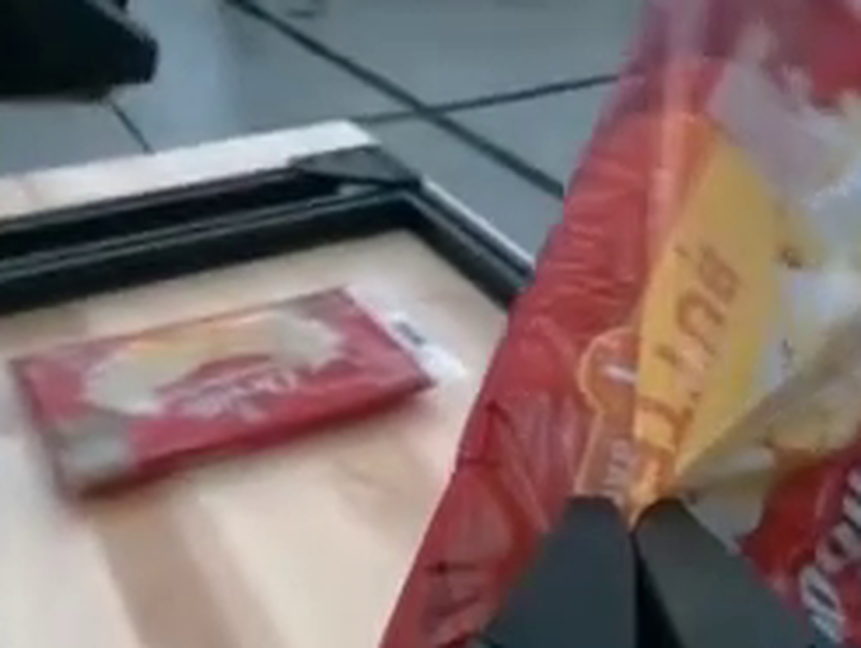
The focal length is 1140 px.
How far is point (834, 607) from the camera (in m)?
0.117
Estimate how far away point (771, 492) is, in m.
0.115
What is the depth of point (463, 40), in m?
4.070
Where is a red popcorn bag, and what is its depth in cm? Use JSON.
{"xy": [187, 390], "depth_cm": 49.0}
